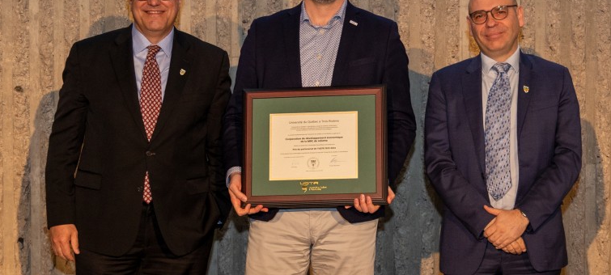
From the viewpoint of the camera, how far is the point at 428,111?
2724 mm

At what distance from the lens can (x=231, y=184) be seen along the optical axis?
2543 millimetres

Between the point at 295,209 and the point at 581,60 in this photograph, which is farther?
the point at 581,60

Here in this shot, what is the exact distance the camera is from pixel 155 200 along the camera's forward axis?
8.47 ft

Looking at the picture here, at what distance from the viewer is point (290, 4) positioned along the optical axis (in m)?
3.63

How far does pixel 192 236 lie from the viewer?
2623 millimetres

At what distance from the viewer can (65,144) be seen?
267 cm

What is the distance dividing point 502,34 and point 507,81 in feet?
0.62

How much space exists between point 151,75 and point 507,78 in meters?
1.44

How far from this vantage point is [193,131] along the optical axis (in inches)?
106

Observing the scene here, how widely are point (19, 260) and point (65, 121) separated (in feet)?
4.75

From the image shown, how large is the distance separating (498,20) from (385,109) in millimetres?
667

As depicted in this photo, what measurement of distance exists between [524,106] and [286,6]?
1554 millimetres

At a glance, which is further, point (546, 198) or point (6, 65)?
point (6, 65)

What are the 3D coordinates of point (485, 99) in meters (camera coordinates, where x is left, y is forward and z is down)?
(-0.73, 2.66, -0.15)

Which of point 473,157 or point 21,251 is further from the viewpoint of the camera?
point 21,251

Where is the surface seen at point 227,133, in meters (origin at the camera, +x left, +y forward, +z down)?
(0.32, 2.65, -0.02)

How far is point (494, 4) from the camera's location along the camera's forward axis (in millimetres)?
2630

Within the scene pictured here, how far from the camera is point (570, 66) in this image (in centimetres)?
361

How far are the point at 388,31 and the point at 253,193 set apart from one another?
86cm

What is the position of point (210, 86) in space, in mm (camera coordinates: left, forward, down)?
(396, 2732, -213)
